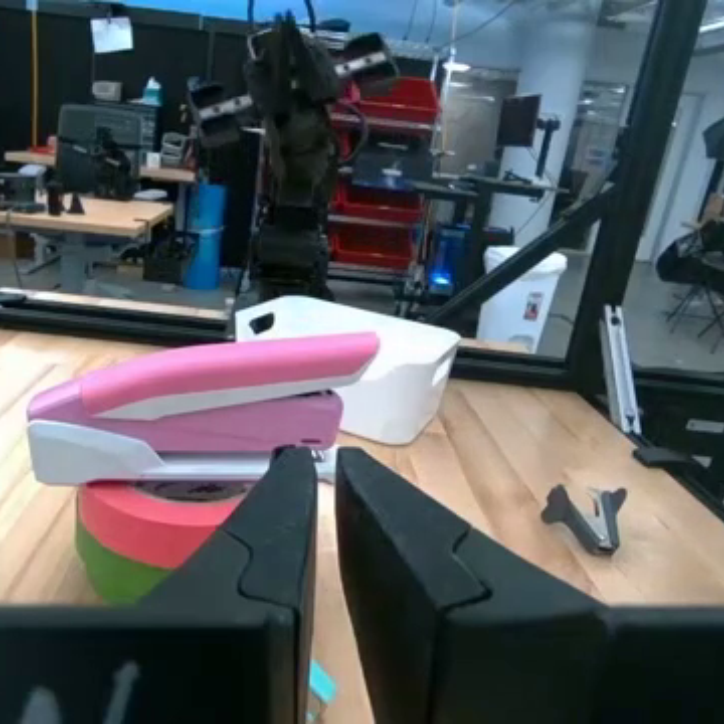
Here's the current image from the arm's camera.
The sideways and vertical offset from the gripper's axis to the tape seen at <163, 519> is 6.0 cm left and 11.4 cm down.
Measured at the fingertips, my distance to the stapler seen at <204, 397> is 19.9 cm.
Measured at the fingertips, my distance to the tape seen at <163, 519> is 20.9 cm.
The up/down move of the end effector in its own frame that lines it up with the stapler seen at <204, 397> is 6.1 cm down.
